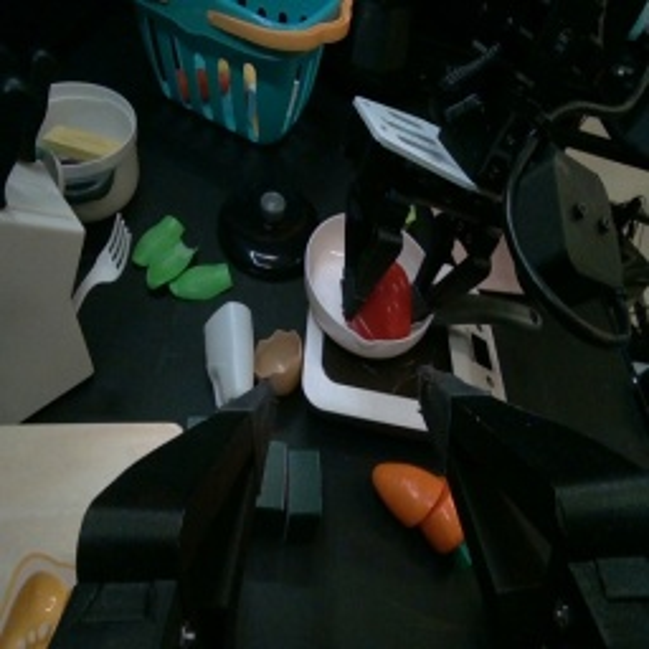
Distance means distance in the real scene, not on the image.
[request] How long would a straight line from the spot at (6, 231) to the spot at (143, 122) be?
[reply] Straight line: 304 millimetres.
[request] How long would a straight line from the spot at (79, 105) to the spot at (201, 368) be?
[reply] Straight line: 259 millimetres.
[request] How long would a straight line from the spot at (181, 269) to the spot at (604, 394) be?
[reply] Straight line: 426 millimetres.
[request] distance from camera to the spot at (166, 340)?
[reply] That's 331 millimetres.
